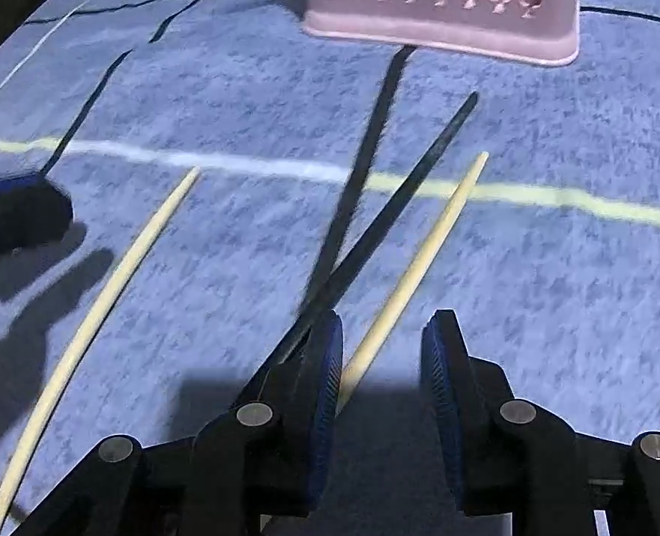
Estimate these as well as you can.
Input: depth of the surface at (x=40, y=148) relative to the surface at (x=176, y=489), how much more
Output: 14.4cm
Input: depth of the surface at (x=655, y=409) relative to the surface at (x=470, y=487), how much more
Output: 3.1cm
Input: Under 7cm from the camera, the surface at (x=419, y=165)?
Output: nope
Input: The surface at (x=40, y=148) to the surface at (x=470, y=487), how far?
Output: 25.5cm
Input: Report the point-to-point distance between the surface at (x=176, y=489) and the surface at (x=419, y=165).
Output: 13.0cm
